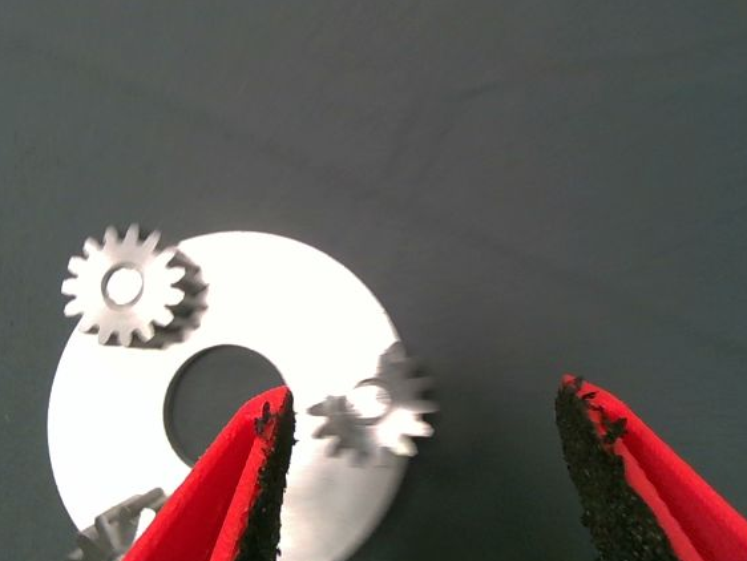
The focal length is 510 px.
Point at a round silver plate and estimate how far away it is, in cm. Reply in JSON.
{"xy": [283, 299], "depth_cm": 19.9}
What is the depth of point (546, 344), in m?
0.206
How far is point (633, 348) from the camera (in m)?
0.207
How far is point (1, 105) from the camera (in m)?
0.215
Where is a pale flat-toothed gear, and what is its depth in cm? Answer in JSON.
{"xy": [134, 291], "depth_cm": 17.3}
